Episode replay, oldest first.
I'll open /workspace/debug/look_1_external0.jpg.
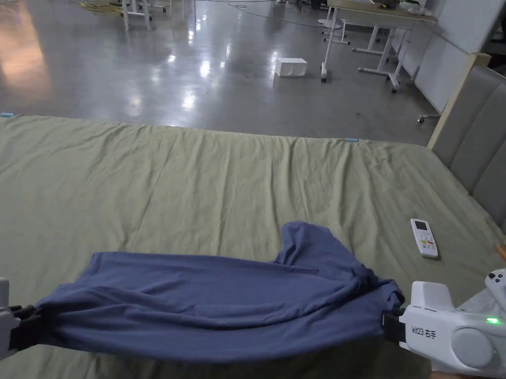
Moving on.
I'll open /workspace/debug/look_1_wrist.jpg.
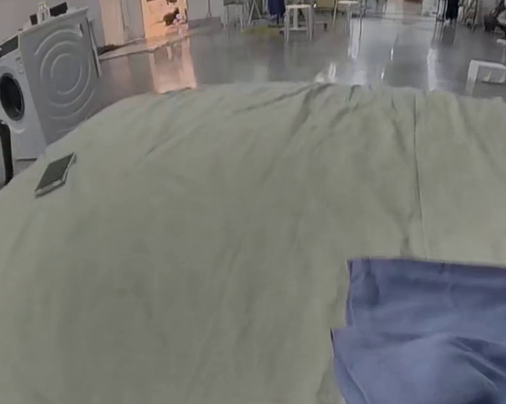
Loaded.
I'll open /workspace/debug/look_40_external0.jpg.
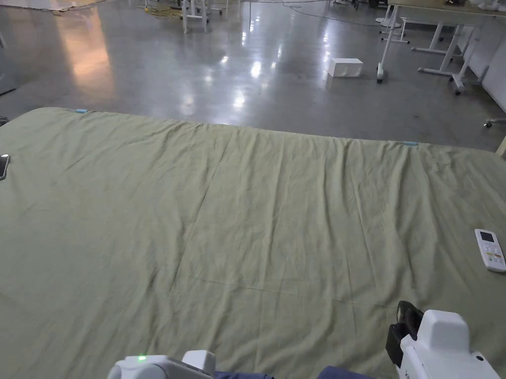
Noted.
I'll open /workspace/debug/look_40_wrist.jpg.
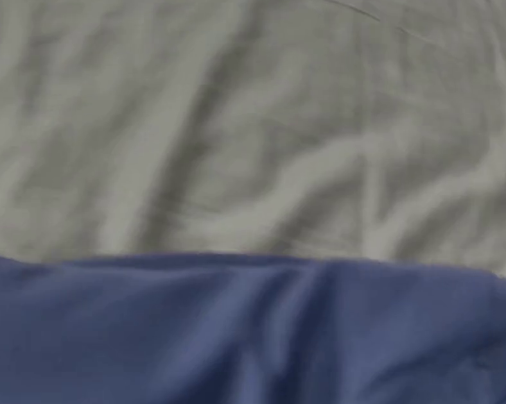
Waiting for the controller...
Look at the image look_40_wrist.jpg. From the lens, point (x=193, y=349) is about twelve centimetres away.
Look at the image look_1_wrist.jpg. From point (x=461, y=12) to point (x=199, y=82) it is five hundred nine centimetres.
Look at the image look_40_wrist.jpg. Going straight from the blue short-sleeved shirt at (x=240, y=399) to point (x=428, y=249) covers twelve centimetres.
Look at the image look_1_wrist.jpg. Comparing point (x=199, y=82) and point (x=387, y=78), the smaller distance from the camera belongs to point (x=387, y=78).
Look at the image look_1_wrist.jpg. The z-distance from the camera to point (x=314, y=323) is thirty-one centimetres.
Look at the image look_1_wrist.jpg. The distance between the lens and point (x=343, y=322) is thirty centimetres.
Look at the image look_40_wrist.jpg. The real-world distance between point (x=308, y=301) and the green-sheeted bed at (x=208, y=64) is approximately twelve centimetres.
